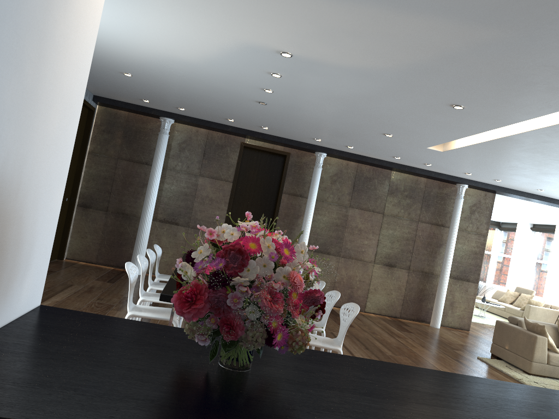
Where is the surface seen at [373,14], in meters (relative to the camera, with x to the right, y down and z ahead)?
(0.65, -1.35, 3.35)

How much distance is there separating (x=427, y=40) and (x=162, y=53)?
2910 mm

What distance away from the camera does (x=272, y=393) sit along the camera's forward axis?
1513mm

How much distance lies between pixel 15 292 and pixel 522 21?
10.3 feet

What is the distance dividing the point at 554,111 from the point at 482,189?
5438 millimetres

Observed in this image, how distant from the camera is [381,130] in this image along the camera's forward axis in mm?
6793

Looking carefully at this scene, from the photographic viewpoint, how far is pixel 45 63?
5.05 ft

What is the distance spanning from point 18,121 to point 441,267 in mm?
9280

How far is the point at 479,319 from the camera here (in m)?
12.1

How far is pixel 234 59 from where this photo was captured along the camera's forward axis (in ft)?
16.2

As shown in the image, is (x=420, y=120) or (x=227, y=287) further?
(x=420, y=120)

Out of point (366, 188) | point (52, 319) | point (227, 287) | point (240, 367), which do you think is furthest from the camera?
point (366, 188)

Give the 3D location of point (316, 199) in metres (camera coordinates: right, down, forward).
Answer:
(0.74, -0.19, 9.53)

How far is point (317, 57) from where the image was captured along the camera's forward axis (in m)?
4.40

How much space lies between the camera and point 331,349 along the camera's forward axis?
4.38m

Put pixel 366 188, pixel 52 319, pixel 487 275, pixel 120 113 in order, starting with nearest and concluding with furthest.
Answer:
pixel 52 319, pixel 120 113, pixel 366 188, pixel 487 275

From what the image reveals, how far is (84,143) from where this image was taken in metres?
8.72

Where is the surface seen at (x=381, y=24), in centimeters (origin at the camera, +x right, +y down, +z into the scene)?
(73, -133, 347)

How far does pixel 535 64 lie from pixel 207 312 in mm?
3320

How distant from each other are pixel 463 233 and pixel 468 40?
7150 millimetres

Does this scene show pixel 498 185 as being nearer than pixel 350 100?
No

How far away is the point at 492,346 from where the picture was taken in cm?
777

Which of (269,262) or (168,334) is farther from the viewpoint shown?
(168,334)
